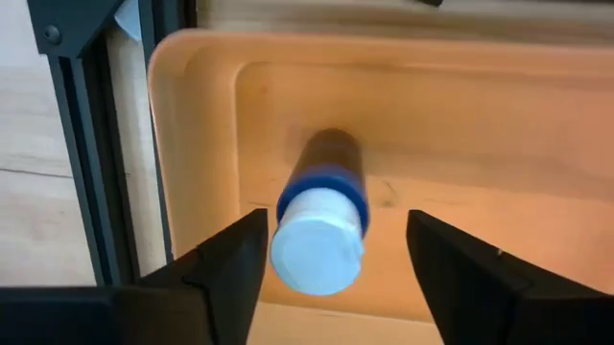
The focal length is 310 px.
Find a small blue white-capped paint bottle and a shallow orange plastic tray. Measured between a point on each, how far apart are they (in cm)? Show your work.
Small blue white-capped paint bottle: pixel (322, 207), depth ≈ 9.1 cm
Shallow orange plastic tray: pixel (478, 118), depth ≈ 16.3 cm
Gap across the image ≈ 9.4 cm
Depth gap = 16.3 - 9.1 = 7.2 cm
Distance = √(gap across the image² + depth gap²) = √(9.4² + 7.2²) = 11.8 cm
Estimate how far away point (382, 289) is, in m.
0.209
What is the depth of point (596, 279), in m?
0.187
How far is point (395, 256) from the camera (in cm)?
19.9
